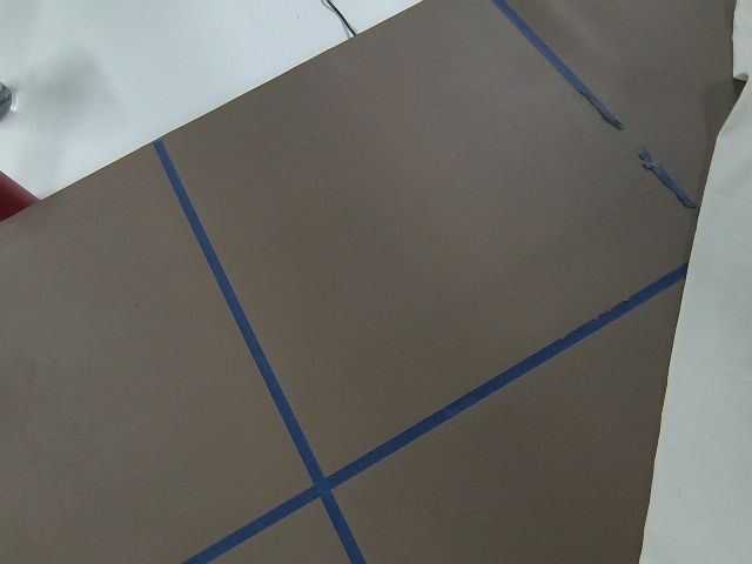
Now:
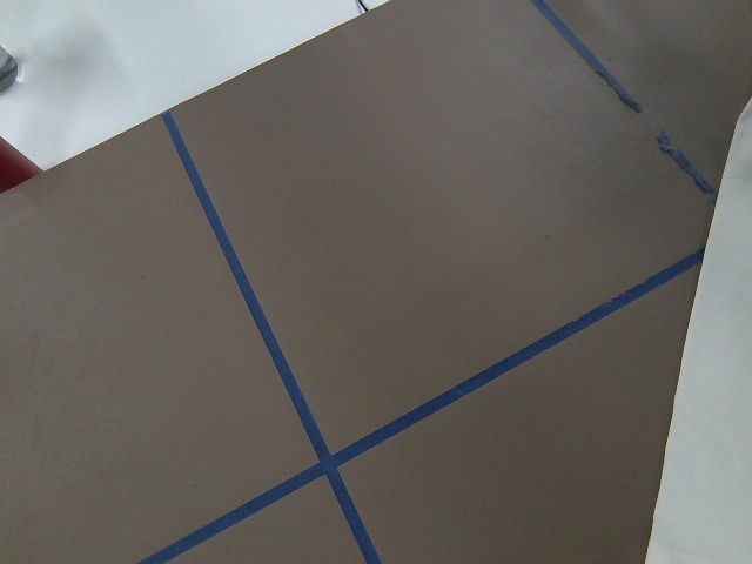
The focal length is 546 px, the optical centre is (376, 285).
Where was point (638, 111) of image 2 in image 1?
[620, 129]
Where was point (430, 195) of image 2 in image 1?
[418, 217]
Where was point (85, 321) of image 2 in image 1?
[80, 349]
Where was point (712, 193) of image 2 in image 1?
[694, 208]
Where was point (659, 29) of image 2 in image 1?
[639, 48]
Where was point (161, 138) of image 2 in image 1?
[152, 165]
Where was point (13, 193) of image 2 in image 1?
[8, 223]
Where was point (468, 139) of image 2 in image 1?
[453, 160]
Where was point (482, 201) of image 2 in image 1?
[469, 221]
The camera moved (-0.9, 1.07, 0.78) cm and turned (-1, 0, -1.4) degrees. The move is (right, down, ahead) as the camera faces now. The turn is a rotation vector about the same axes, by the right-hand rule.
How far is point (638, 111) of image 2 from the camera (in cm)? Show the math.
Same point in image 1: (620, 129)
Lens distortion: small
Without the rotation = (620, 129) rotated by (1, 0, 1.4) degrees = (625, 125)
Disparity in y = 125 - 111 = 14 px
Pixels from centre = 125 - 285 = -160 px
Depth = (focal length · move down - pixels from centre · move ahead) / disparity = (546 · 1.07 - (-160) · 0.78) / 14 = (584.22 - (-124.8)) / 14 = 709.02 / 14 = 50.6 cm
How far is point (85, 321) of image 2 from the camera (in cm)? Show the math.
Same point in image 1: (80, 349)
Lens distortion: small
Without the rotation = (80, 349) rotated by (1, 0, 1.4) degrees = (79, 332)
Disparity in y = 332 - 321 = 11 px
Pixels from centre = 332 - 285 = 47 px
Depth = (focal length · move down - pixels from centre · move ahead) / disparity = (546 · 1.07 - 47 · 0.78) / 11 = (584.22 - 36.66) / 11 = 547.56 / 11 = 49.8 cm
